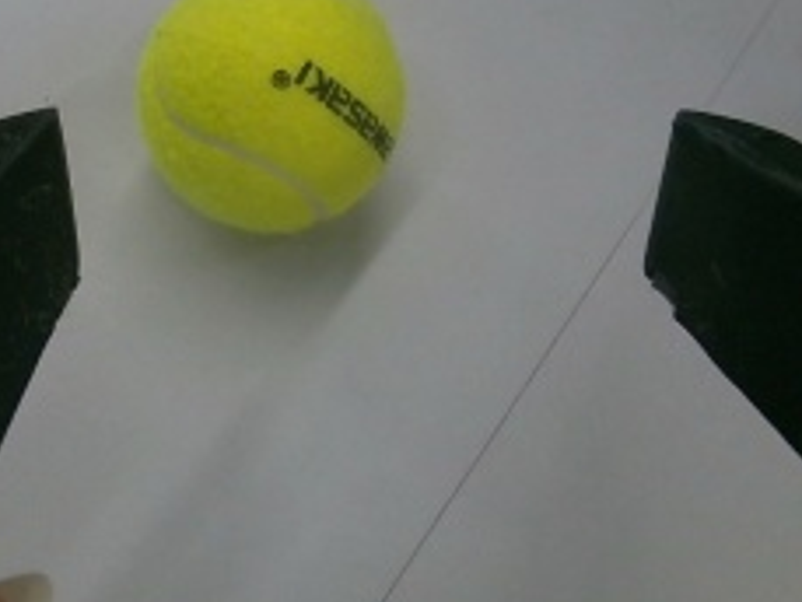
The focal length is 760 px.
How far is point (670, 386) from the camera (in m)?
0.203
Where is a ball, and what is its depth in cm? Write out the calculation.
Location: (274, 96)
Endpoints: (138, 98), (404, 98)
Span in pixels = 404 - 138 = 266 px
True span ~ 6.2 cm
Depth = focal length * true span / span in pixels = 760 * 6.2 / 266 = 17.7 cm
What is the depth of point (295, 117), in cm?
16.4
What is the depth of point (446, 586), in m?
0.170
